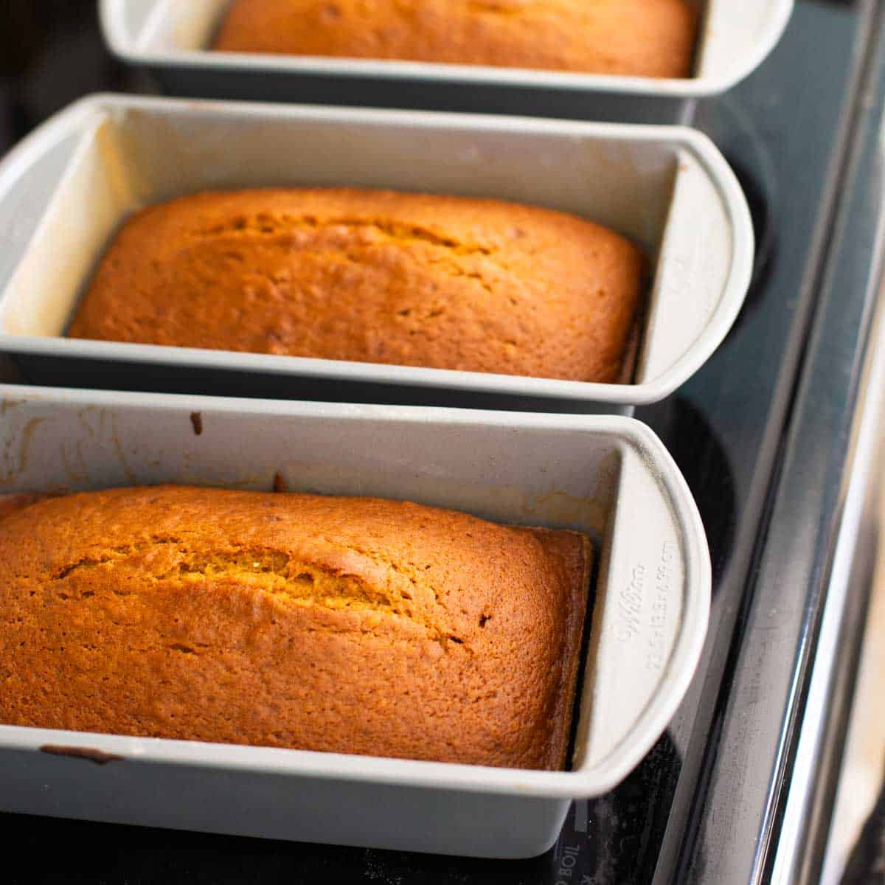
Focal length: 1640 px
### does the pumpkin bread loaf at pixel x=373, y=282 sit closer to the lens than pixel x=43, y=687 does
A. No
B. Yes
A. No

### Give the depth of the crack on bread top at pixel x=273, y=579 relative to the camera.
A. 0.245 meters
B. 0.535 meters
B. 0.535 meters

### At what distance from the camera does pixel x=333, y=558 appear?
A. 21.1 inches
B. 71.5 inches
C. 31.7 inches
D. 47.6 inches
A. 21.1 inches

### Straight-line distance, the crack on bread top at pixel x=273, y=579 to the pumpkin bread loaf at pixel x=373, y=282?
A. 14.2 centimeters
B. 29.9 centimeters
A. 14.2 centimeters

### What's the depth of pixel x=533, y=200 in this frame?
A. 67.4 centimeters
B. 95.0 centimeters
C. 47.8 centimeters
A. 67.4 centimeters

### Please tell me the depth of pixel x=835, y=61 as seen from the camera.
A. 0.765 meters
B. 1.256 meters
A. 0.765 meters

